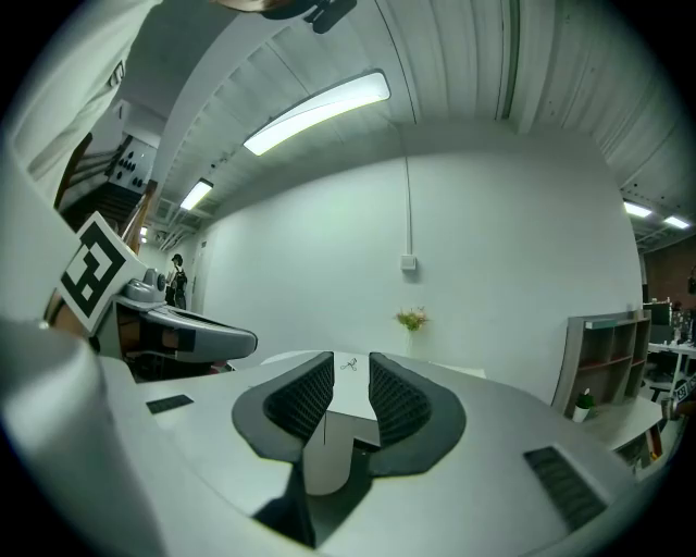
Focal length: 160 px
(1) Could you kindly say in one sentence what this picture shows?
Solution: The picture shows a fisheye view from a gripper with two dark fingers, facing a pale wall in an indoor workspace.
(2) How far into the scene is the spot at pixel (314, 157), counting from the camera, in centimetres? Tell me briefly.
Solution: It's 157.3 cm away.
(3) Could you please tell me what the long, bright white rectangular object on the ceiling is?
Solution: A ceiling light.
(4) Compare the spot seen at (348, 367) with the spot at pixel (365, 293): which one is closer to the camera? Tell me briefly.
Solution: The spot seen at (348, 367) is nearer.
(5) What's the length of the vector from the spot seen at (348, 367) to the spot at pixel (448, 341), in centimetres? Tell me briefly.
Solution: Straight line: 56.0 cm.
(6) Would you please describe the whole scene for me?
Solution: This is a wide fisheye view of an indoor workspace with a pale wall and a ribbed ceiling with lights. A gripper with two dark, textured fingers is in the foreground, pointing toward a light surface with a small item on it. There is a shelving unit on the right, and a black-and-white square marker on the left.
